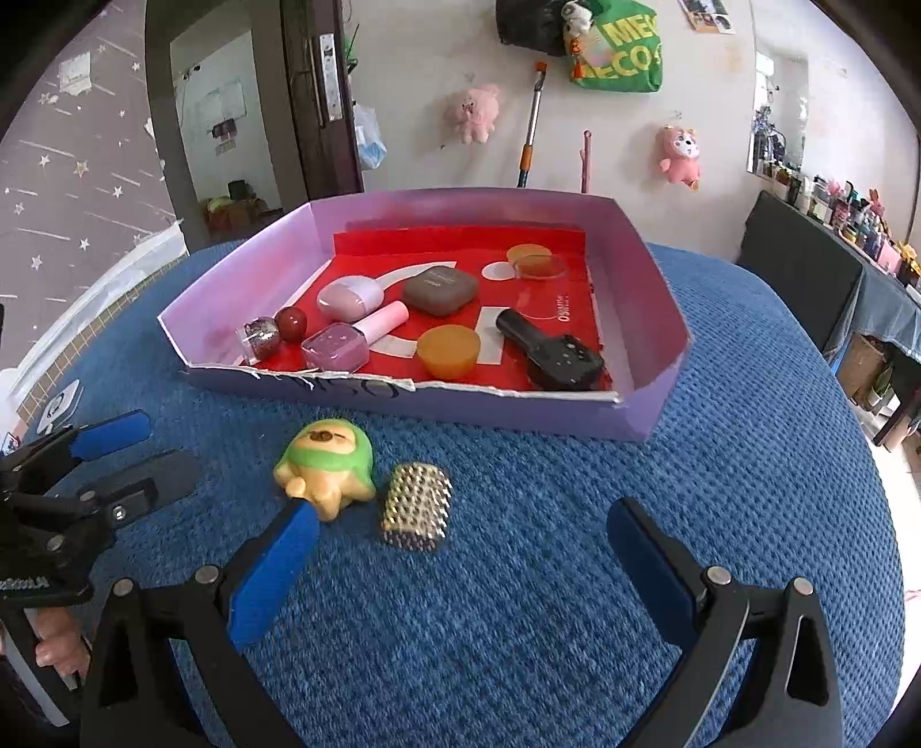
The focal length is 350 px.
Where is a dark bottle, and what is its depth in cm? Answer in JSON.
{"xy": [553, 351], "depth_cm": 18.7}
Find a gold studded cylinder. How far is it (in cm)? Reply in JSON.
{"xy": [418, 507], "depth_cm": 12.9}
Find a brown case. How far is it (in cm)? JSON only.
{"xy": [441, 292], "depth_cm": 24.6}
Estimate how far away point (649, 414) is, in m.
0.149
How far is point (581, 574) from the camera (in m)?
0.125
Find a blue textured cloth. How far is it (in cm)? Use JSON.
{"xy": [749, 461], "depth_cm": 14.9}
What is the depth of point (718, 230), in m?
1.036
